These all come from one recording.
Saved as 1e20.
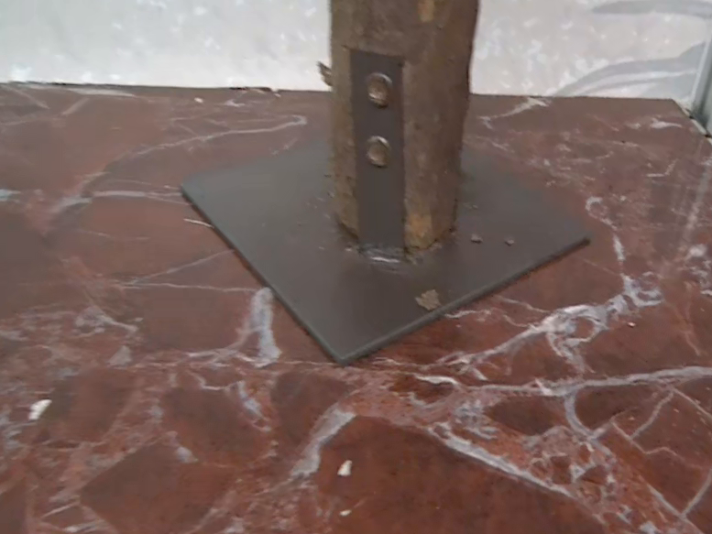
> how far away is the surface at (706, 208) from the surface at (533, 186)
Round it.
4 in
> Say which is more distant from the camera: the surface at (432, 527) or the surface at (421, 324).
The surface at (421, 324)
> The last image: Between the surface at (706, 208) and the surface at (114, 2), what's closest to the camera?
The surface at (706, 208)
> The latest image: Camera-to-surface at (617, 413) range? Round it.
8 in
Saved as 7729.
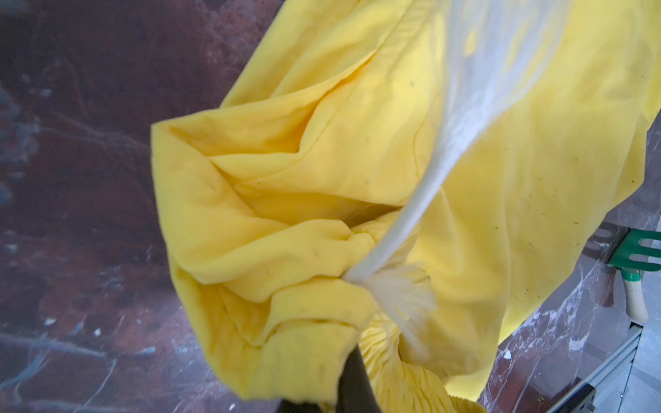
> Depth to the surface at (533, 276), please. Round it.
8 in
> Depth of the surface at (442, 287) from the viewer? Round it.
6 in
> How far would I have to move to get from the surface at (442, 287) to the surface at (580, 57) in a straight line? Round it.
8 in
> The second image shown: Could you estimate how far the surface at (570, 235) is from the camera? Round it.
9 in
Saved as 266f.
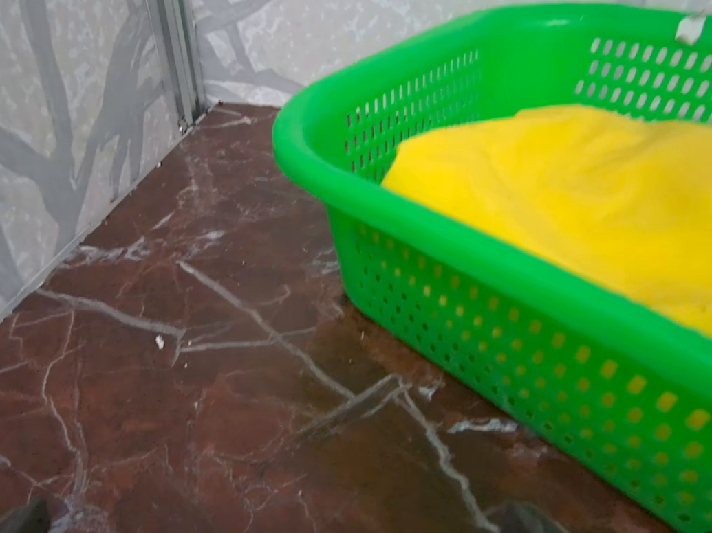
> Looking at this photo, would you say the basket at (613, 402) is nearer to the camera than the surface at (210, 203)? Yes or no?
Yes
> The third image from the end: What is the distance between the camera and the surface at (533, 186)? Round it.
13 in
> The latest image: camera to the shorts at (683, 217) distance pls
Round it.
7 in
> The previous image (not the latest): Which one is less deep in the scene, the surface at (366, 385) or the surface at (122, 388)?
The surface at (366, 385)
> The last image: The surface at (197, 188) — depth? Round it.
13 in
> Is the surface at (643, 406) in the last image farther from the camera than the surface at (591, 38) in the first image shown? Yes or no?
No
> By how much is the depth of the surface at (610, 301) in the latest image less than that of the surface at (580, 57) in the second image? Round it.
2 in
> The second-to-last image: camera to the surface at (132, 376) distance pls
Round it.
4 in
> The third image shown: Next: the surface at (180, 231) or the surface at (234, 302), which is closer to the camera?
The surface at (234, 302)
